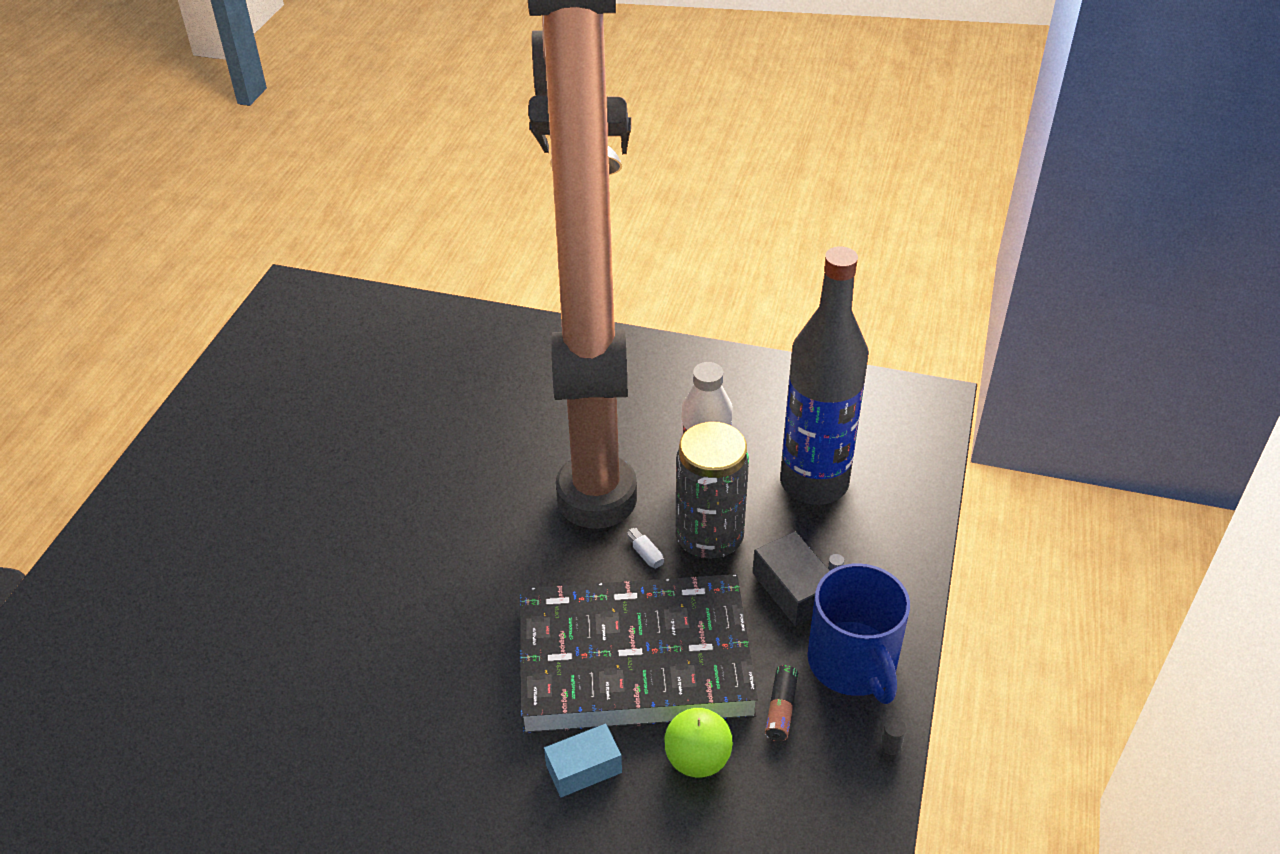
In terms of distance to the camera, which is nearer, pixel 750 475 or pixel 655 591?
pixel 655 591

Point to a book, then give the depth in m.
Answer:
(633, 653), 1.198 m

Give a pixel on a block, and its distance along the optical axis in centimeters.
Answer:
[790, 575], 125.0 centimeters

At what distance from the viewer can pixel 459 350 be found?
61.26 inches

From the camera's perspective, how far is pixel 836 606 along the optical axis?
1.23 meters

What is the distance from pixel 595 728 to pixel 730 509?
0.26m

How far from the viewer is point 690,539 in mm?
1299

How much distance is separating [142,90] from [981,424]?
101.24 inches

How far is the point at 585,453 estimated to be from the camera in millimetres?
1291

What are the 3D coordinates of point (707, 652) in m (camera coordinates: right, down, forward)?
(0.063, 0.212, 1.198)

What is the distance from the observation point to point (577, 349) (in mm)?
1204

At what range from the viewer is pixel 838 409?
1.27 metres

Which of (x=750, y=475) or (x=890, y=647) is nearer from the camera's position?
(x=890, y=647)

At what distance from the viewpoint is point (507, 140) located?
134.97 inches

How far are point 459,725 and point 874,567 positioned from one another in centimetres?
41.1

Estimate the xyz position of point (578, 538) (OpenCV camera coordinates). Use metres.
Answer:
(-0.064, 0.117, 1.338)

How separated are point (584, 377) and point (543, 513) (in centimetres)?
21.4

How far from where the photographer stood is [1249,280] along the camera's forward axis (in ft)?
6.90

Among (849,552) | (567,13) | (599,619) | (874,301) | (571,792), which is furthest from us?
(874,301)
